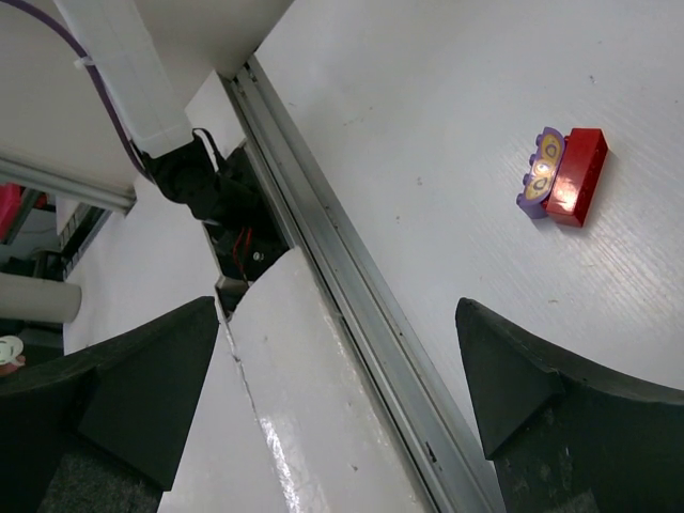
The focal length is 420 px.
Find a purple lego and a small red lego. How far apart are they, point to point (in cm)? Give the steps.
Purple lego: pixel (545, 162), depth ~ 30.1 cm
Small red lego: pixel (575, 182), depth ~ 28.5 cm
Gap in the image plane ~ 2.1 cm
Depth gap = 30.1 - 28.5 = 1.6 cm
Straight-line distance = sqrt(gap in the image plane**2 + depth gap**2) = sqrt(2.1**2 + 1.6**2) = 2.6 cm
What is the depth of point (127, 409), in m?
0.091
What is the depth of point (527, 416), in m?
0.089
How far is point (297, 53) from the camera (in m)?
0.571
